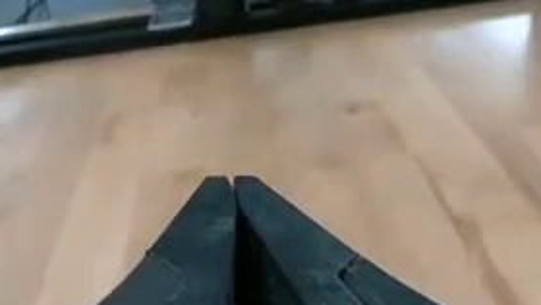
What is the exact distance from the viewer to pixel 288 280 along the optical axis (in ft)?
0.243

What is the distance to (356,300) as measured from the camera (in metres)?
0.068

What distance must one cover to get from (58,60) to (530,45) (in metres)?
0.479

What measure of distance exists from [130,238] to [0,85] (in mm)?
351

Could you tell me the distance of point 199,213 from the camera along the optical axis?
3.58 inches

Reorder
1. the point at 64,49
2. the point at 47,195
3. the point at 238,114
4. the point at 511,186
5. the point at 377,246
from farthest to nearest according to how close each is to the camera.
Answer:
the point at 64,49
the point at 238,114
the point at 47,195
the point at 511,186
the point at 377,246

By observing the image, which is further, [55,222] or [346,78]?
[346,78]

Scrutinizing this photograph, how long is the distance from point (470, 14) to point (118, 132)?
0.387 meters

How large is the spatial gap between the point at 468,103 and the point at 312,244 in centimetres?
43.8

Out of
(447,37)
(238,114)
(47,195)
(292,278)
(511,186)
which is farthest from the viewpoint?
(447,37)

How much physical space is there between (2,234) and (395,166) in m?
0.261

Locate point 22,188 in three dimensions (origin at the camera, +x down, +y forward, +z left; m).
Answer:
(0.027, 0.446, 0.184)

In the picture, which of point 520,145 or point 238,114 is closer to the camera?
point 520,145

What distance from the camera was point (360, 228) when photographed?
0.371m

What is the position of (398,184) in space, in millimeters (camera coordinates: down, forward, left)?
(19, 407, -78)

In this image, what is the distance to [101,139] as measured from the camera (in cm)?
50.1

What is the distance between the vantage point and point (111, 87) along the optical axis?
59.9cm

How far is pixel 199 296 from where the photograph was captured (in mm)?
66

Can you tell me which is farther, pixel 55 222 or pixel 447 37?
pixel 447 37

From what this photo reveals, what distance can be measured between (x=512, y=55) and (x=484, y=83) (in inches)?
2.62

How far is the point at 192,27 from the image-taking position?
0.684m

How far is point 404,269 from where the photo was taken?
339 mm

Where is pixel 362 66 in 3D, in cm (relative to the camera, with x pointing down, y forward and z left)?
(-7.9, 58.1, -8.1)
